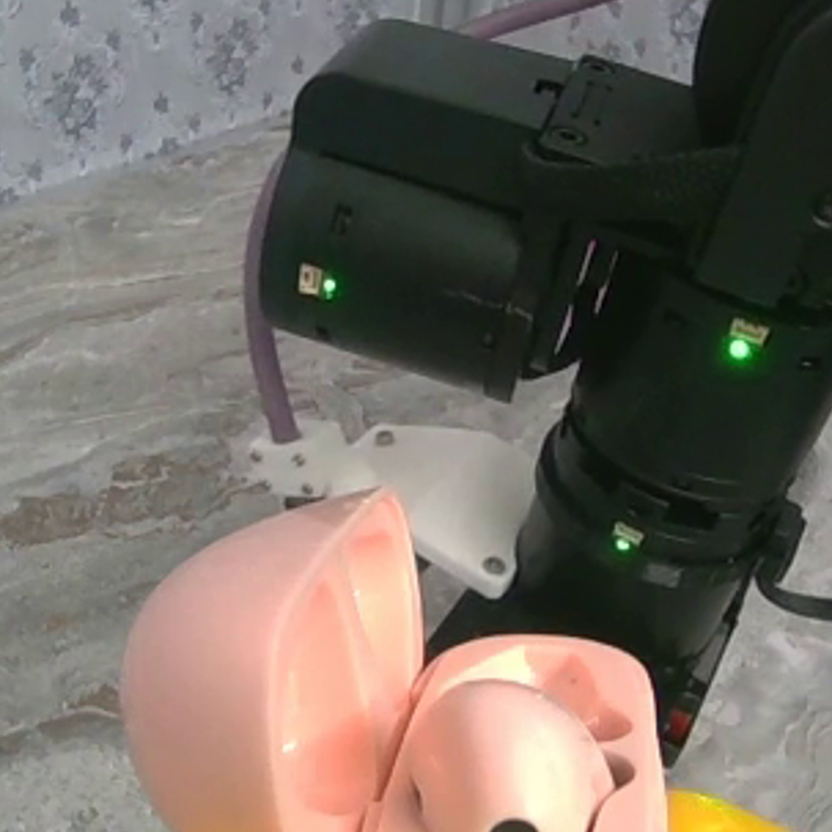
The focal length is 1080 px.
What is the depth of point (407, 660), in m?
0.094
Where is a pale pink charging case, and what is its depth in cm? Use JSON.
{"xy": [275, 685], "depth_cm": 6.4}
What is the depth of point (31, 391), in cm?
47.2
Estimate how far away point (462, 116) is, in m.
0.205
